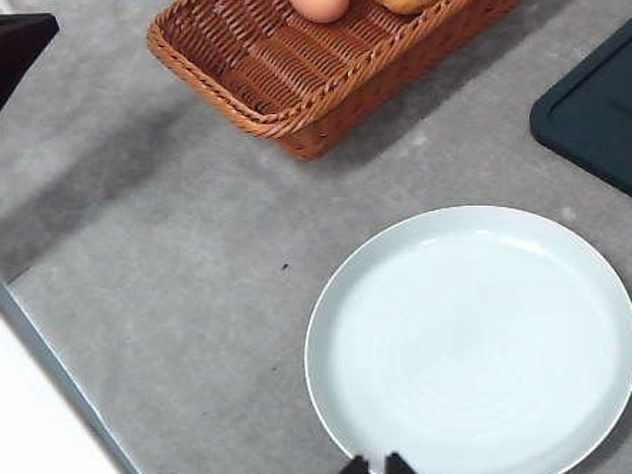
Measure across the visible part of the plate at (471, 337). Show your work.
Real size ≈ 18.4 cm
Edges: (318, 300), (627, 401)
Size in the image = √((627 - 318)² + (401 - 300)²) = 325 px
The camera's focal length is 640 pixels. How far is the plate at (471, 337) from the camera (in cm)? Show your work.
Depth = focal length × real size / size in the image = 640 × 18.4 / 325 = 36.2 cm
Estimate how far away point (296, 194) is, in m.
0.467
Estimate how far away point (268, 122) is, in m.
0.417
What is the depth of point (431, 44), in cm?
47.0
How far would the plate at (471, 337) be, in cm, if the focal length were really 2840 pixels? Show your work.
Depth = focal length × real size / size in the image = 2840 × 18.4 / 325 = 160.8 cm
